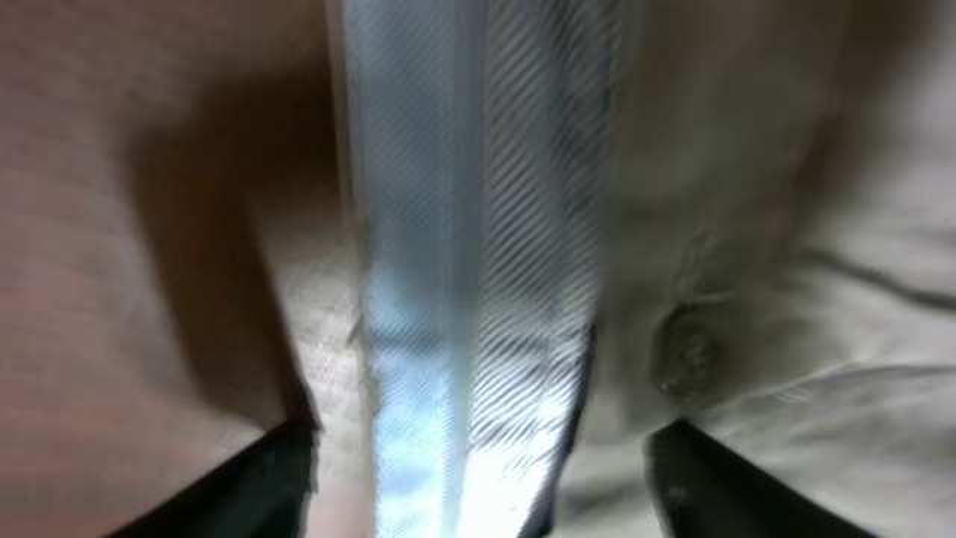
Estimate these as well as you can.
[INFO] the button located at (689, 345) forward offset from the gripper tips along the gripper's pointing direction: 1 cm
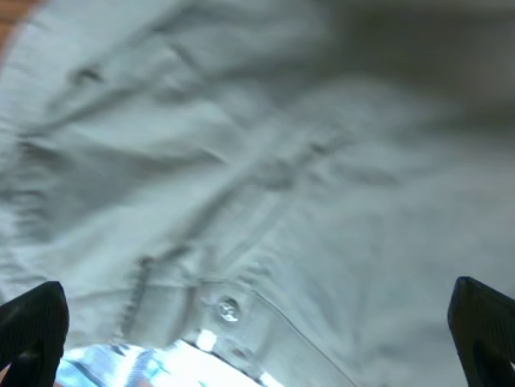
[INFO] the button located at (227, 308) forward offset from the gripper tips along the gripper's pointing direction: 13 cm
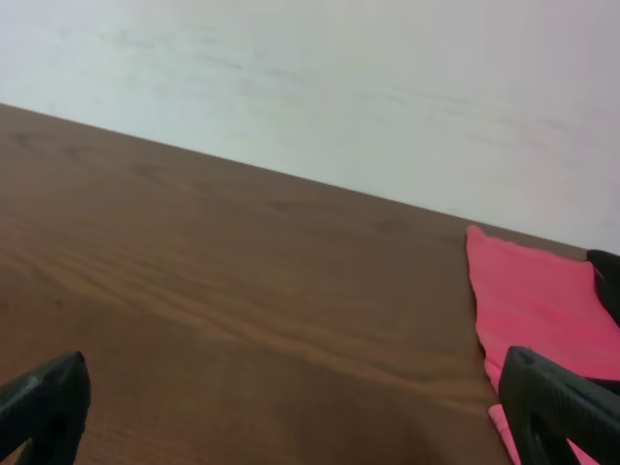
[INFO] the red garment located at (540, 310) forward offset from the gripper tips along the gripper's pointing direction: 27 cm
